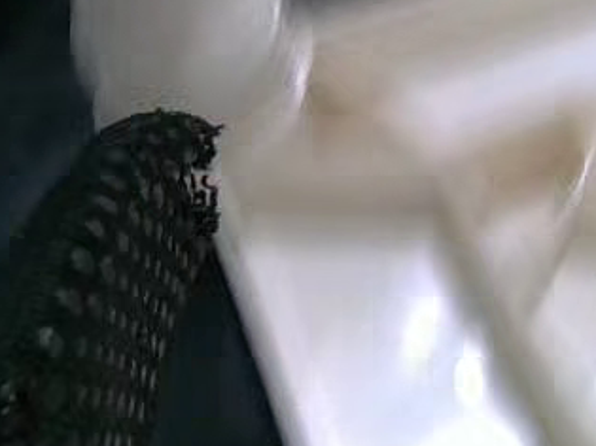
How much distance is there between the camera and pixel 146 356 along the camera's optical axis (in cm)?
8.1

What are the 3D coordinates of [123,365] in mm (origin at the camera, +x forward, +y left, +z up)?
(75, 16, -13)

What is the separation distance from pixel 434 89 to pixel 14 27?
0.124m

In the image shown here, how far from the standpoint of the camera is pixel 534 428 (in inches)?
6.80

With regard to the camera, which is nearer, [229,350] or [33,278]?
[33,278]

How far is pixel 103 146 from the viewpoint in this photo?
8.7 cm

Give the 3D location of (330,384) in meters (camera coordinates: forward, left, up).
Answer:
(0.179, -0.008, -0.036)

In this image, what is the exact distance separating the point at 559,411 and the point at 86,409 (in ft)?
0.433

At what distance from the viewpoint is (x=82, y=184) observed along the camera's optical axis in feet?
0.259

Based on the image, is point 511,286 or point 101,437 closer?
point 101,437

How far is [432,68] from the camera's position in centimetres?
21.2

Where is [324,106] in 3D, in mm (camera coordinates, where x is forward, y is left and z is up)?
(210, -7, 32)

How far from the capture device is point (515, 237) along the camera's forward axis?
0.624 feet

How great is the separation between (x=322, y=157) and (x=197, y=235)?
0.113 meters

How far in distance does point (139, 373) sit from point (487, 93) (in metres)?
0.154

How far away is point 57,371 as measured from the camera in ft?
0.216

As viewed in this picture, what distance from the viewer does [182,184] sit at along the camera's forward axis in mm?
90

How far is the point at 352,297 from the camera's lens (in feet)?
0.616

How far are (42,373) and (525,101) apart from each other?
170mm

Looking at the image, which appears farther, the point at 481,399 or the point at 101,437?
the point at 481,399

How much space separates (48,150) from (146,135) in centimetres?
12.7
